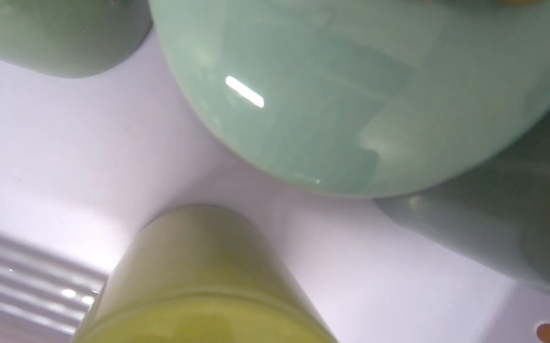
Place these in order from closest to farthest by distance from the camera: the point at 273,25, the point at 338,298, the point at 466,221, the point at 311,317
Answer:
the point at 273,25 < the point at 311,317 < the point at 466,221 < the point at 338,298

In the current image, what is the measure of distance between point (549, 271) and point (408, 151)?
0.054m

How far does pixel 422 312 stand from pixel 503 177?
10.7 cm

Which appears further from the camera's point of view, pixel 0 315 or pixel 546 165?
pixel 0 315

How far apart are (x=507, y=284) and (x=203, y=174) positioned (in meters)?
0.161

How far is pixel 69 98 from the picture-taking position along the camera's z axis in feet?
0.385

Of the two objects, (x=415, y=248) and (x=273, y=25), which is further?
(x=415, y=248)

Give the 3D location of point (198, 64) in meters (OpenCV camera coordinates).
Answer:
(-0.013, -0.016, 0.049)

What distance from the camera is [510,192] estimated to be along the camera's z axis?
0.281 feet

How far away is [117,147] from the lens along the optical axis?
0.408ft

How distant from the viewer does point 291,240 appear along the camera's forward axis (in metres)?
0.149

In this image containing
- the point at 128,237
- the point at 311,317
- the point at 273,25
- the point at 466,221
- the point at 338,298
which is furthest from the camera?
the point at 338,298

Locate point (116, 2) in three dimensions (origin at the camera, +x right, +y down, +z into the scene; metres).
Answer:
(-0.046, -0.046, 0.083)

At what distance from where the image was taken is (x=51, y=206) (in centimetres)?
11.9

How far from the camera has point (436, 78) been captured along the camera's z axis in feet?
0.180

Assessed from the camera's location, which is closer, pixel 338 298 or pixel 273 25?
pixel 273 25

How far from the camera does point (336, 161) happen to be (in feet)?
0.185

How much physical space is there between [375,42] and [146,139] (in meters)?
0.105

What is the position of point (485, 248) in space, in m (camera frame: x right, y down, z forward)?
(0.058, 0.022, 0.101)

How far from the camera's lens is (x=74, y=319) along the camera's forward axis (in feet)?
0.416

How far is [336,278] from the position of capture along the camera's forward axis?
0.156 metres

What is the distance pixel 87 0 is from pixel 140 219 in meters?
0.088
